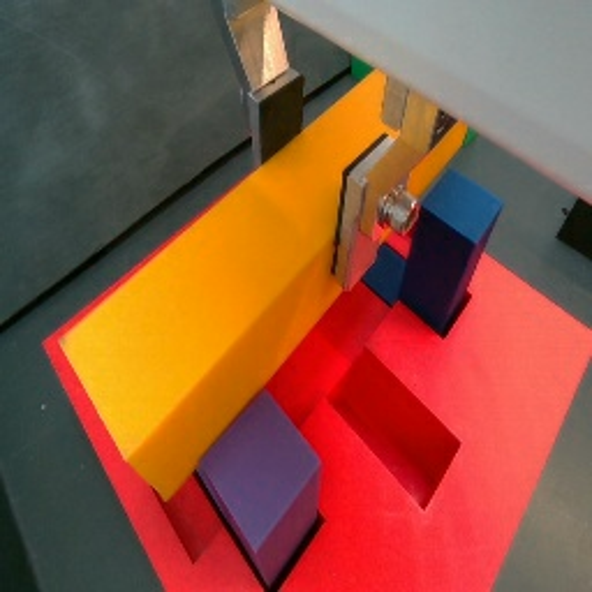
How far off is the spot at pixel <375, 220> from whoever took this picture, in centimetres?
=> 11.5 centimetres
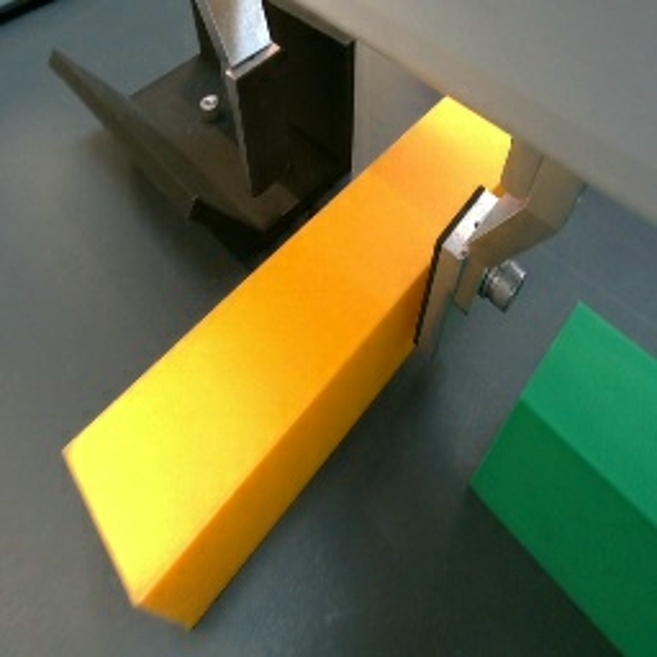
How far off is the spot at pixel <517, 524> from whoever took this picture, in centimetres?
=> 11.8 centimetres
